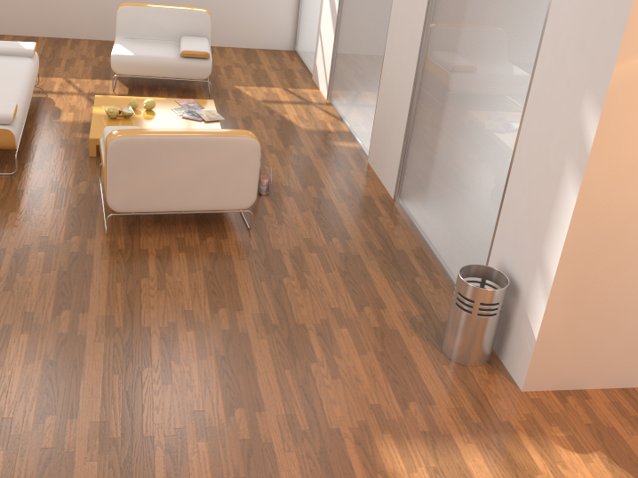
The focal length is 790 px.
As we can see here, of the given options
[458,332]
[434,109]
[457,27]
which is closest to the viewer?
[458,332]

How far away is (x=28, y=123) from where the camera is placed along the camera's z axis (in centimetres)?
621

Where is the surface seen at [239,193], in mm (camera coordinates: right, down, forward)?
(-489, -282, 4819)

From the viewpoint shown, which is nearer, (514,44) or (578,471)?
(578,471)

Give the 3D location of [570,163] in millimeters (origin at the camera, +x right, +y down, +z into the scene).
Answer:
(1086, -330, 3447)

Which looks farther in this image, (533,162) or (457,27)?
(457,27)

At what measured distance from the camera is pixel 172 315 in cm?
407

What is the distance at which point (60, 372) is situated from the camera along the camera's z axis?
11.7 ft

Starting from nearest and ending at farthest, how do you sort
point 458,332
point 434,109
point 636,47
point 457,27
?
point 636,47
point 458,332
point 457,27
point 434,109

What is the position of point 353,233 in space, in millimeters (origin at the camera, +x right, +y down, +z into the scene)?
(222, -39, 5155)

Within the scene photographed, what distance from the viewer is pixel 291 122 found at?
22.8 feet

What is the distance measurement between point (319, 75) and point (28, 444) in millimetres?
5501

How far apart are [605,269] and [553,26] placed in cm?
113

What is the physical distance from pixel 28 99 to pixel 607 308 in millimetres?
4484

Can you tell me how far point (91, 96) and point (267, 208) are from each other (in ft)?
8.43

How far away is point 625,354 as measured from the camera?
389 centimetres

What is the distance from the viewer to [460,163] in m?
4.61

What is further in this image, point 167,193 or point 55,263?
point 167,193

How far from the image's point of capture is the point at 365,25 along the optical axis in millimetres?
6444

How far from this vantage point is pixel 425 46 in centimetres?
515

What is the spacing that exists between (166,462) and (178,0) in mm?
6578

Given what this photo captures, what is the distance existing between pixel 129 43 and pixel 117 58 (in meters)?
0.42

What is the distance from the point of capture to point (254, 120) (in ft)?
22.5
